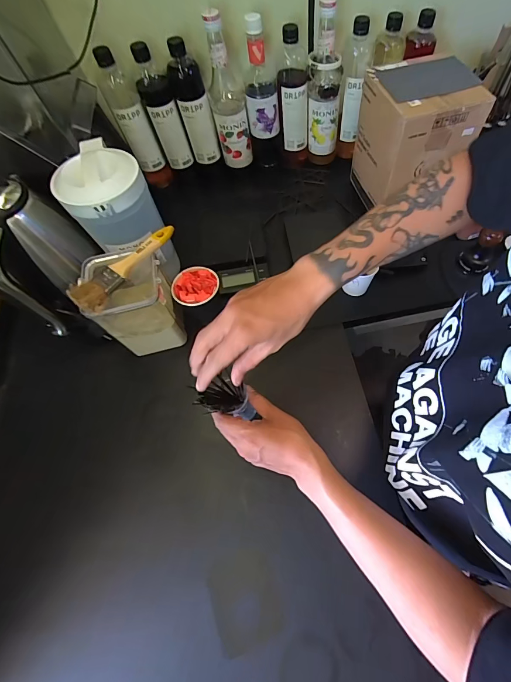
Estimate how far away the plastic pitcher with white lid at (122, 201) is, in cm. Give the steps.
Endpoints: (69, 158), (177, 273)
Physical size ~ 27.1 cm
Apparent size = sqrt((177 - 69)**2 + (273 - 158)**2) = 158 px
Focal length ~ 330 px
Depth = focal length * physical size / apparent size = 330 * 27.1 / 158 = 56.6 cm
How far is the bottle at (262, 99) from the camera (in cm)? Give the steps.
Endpoints: (254, 12), (268, 167)
Physical size ~ 33.0 cm
Apparent size = sqrt((268 - 254)**2 + (167 - 12)**2) = 156 px
Depth = focal length * physical size / apparent size = 330 * 33.0 / 156 = 69.8 cm
